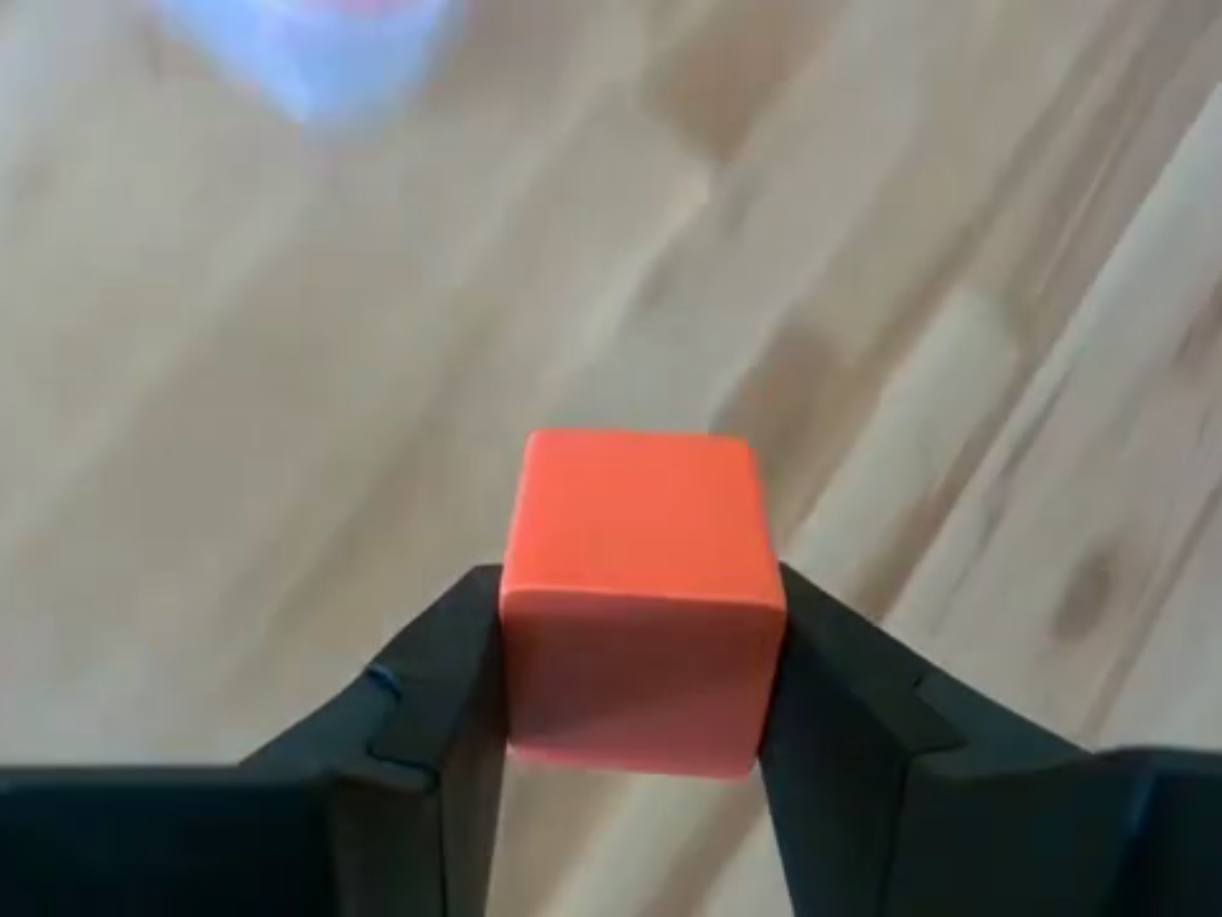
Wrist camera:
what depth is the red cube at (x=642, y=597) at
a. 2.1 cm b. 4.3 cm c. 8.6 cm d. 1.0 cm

c

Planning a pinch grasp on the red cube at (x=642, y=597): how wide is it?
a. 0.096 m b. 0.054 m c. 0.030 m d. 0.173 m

c

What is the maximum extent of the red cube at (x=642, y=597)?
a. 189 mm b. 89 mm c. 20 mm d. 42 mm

d

